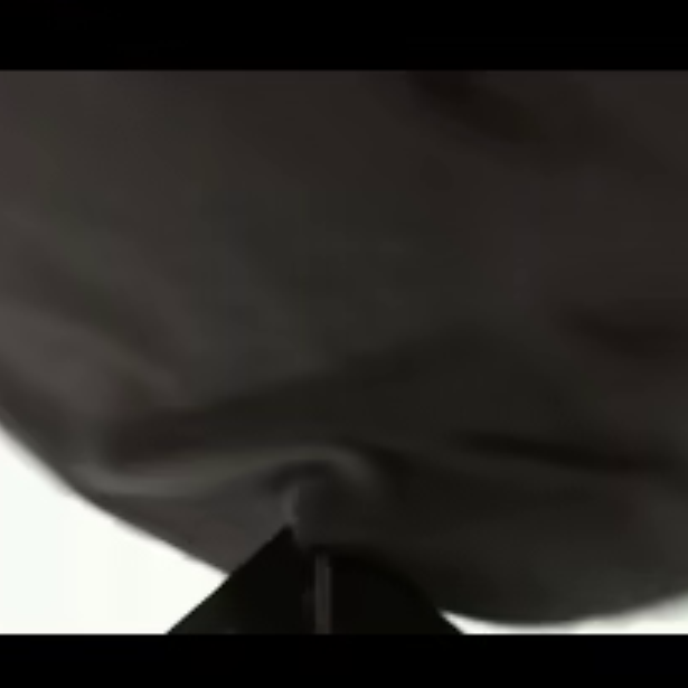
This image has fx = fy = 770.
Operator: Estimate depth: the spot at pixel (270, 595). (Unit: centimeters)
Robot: around 14.2 cm
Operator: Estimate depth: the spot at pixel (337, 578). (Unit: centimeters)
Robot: around 15.5 cm
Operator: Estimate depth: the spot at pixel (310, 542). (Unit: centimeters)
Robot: around 16.5 cm
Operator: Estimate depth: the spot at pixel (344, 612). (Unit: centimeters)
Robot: around 14.2 cm
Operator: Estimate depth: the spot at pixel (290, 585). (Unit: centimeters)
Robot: around 14.9 cm
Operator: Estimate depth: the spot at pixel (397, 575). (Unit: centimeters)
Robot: around 15.4 cm
